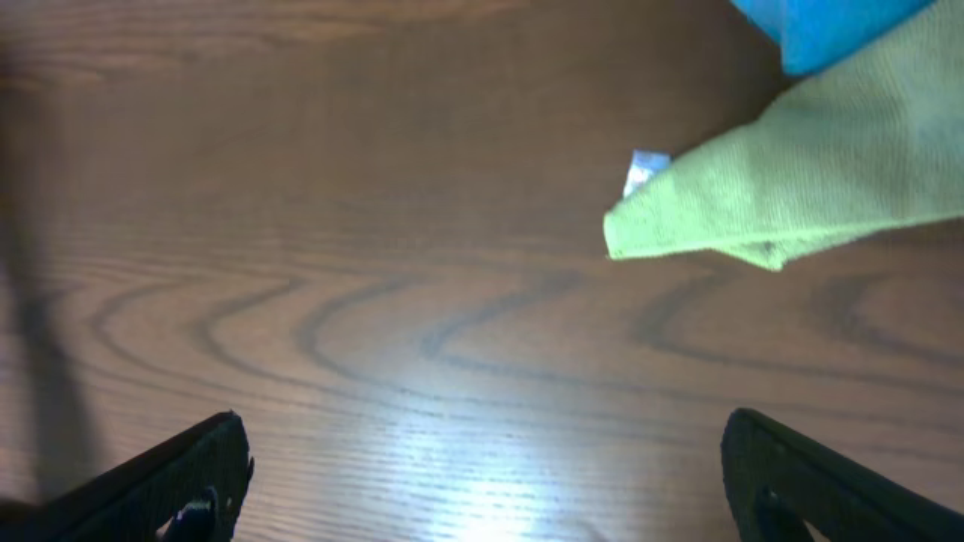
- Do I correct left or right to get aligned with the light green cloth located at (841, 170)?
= right
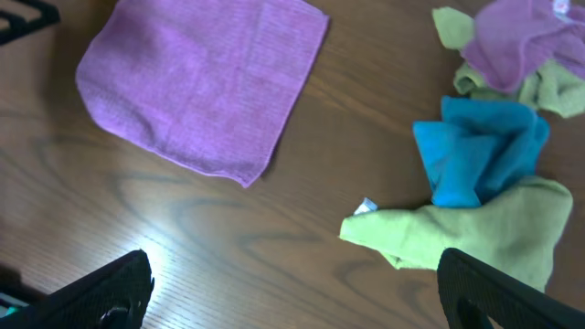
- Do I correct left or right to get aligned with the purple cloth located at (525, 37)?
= right
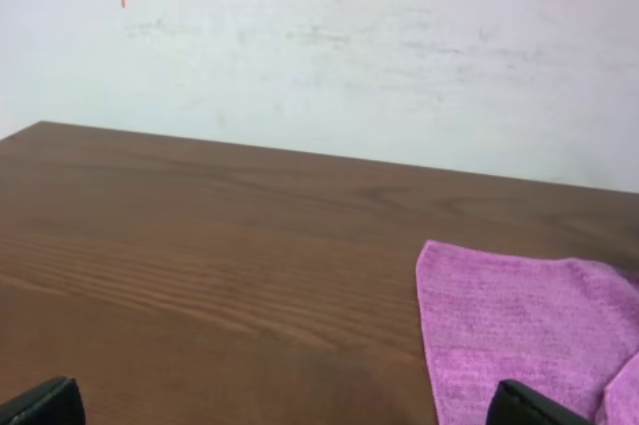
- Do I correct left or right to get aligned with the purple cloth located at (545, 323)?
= right
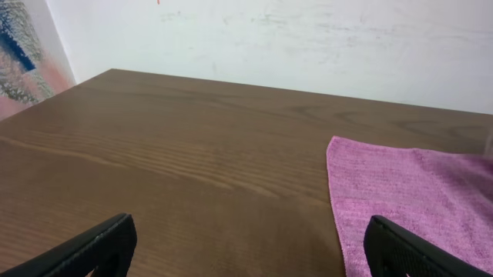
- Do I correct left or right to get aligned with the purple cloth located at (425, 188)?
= right
